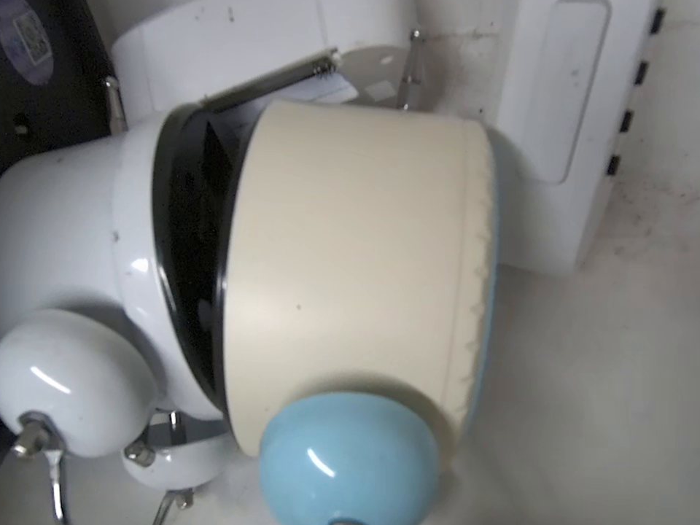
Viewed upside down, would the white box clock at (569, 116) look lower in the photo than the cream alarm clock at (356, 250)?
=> yes
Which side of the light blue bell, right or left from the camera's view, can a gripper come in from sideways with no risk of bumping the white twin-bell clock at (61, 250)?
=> right
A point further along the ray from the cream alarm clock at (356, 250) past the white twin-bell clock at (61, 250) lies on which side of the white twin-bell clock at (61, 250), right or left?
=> left
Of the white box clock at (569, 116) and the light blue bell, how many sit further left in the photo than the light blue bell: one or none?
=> none
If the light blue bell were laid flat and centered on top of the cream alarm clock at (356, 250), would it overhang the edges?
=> no
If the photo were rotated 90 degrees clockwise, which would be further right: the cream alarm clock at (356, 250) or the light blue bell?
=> the cream alarm clock
